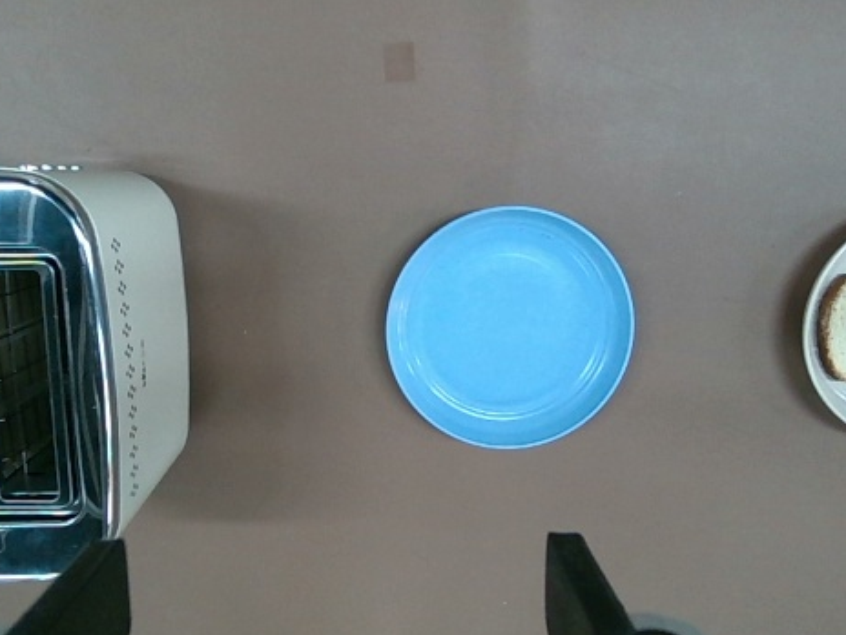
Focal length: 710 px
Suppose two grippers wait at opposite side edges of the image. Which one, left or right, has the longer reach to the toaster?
right

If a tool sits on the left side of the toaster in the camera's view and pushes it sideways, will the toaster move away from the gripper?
no

